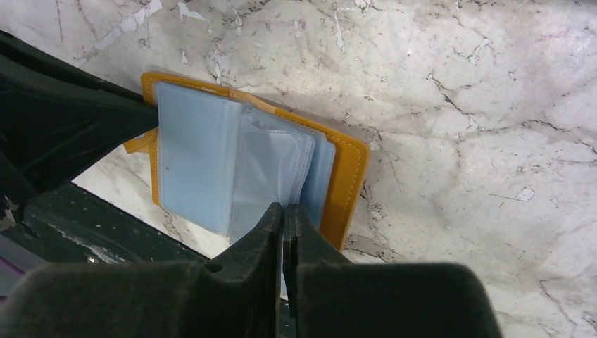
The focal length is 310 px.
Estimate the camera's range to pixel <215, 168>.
about 19.6 centimetres

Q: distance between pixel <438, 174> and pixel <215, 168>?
about 13.4 centimetres

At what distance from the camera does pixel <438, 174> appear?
about 16.9 centimetres

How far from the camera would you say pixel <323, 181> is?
about 16.2 centimetres

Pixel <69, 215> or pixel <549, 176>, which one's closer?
pixel <549, 176>

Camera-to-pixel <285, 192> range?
about 16.3 centimetres

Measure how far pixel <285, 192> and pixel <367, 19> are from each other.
about 9.6 centimetres

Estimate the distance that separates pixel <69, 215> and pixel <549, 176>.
about 37.7 centimetres

